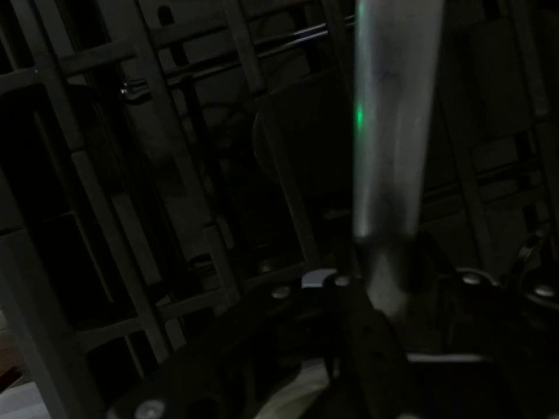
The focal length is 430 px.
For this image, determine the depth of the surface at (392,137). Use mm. The depth is 133 mm.
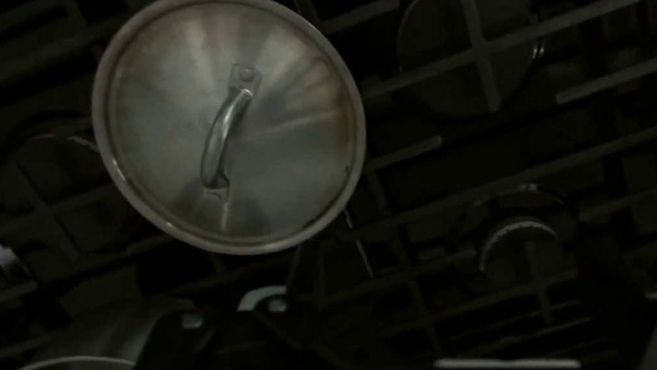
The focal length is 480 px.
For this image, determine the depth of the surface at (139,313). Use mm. The depth is 360 mm.
